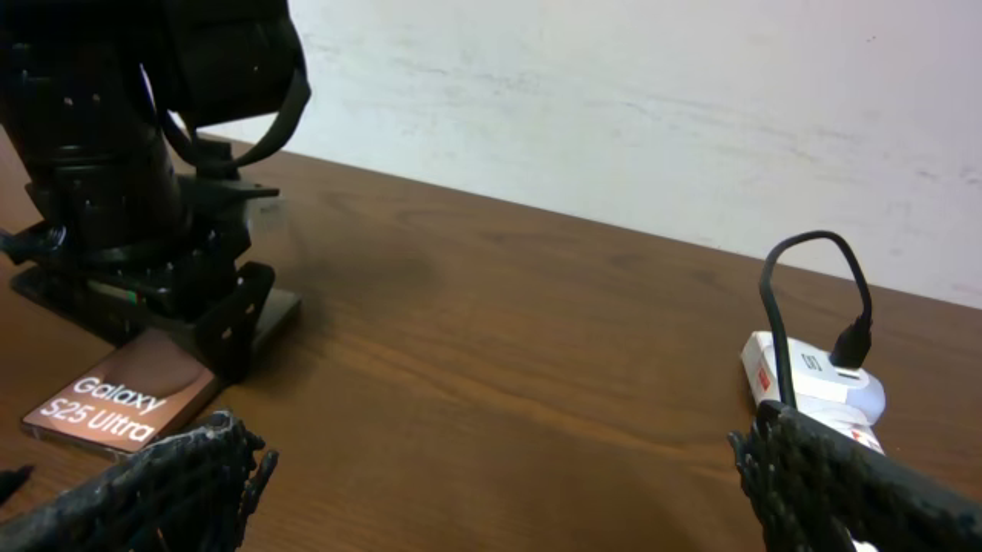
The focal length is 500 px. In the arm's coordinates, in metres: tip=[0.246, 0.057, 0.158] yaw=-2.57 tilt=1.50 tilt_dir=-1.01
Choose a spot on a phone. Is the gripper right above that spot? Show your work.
Phone: at (115, 407)
Spot straight below the gripper: below the image
Gap right in the image: about -0.191 m
Gap up in the image: about 0.135 m
Image right, in the arm's axes = (cos(yaw), sin(yaw)) = (cos(-2.57), sin(-2.57)) = (-0.841, -0.541)
Image up, in the arm's axes = (-sin(yaw), cos(yaw)) = (0.541, -0.841)
Move = gap right * image right + gap up * image up = -0.191 * (-0.841, -0.541) + 0.135 * (0.541, -0.841) = (0.234, -0.010) m
Target = tip + move = (0.246, 0.057) + (0.234, -0.010) = (0.480, 0.047) m
Length of the move = sqrt(0.234^2 + (-0.010)^2) = 0.234 m
Lined up (within 0.02 m)? 0.234 >= 0.02, so no
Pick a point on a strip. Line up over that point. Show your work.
Strip: at (813, 376)
Spot straight below the gripper: below the image
Gap right in the image: about 0.212 m
Gap up in the image: about 0.170 m
Image right, in the arm's axes = (cos(yaw), sin(yaw)) = (cos(-2.57), sin(-2.57)) = (-0.841, -0.541)
Image up, in the arm's axes = (-sin(yaw), cos(yaw)) = (0.541, -0.841)
Move = gap right * image right + gap up * image up = 0.212 * (-0.841, -0.541) + 0.170 * (0.541, -0.841) = (-0.086, -0.258) m
Target = tip + move = (0.246, 0.057) + (-0.086, -0.258) = (0.160, -0.201) m
Length of the move = sqrt((-0.086)^2 + (-0.258)^2) = 0.272 m
Already lined up (within 0.02 m)? 0.272 >= 0.02, so no
